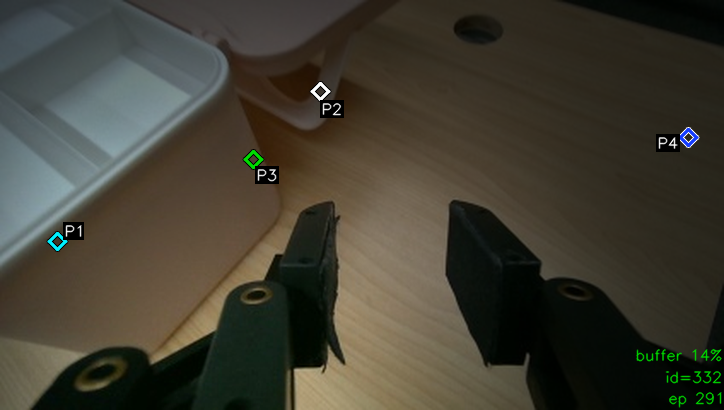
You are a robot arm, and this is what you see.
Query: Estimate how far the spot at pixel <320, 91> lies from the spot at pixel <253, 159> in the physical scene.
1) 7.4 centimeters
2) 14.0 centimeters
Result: 1
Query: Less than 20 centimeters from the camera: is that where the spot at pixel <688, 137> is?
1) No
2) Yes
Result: 1
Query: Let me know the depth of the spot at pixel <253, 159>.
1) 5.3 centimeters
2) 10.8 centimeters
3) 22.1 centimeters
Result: 3
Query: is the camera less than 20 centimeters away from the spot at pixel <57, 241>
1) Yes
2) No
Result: 1
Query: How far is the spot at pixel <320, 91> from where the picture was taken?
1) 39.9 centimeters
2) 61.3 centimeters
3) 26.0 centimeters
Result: 3
